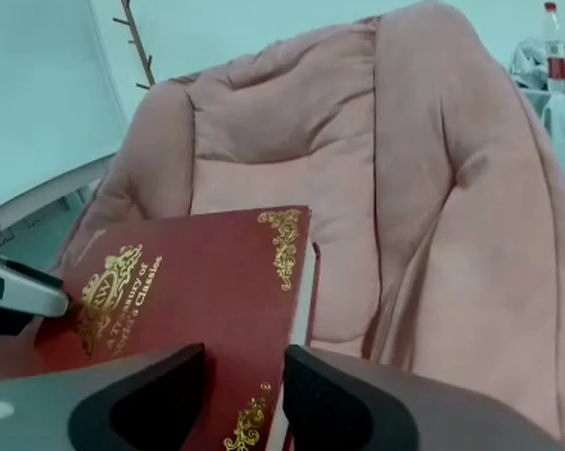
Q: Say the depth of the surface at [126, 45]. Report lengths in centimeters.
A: approximately 102.9 cm
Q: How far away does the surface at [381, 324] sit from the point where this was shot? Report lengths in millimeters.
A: approximately 255 mm
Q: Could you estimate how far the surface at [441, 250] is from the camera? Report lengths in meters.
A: approximately 0.158 m
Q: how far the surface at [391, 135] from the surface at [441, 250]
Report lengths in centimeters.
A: approximately 16.9 cm
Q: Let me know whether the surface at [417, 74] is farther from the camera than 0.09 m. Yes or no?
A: yes
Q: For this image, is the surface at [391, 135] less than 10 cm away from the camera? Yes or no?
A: no
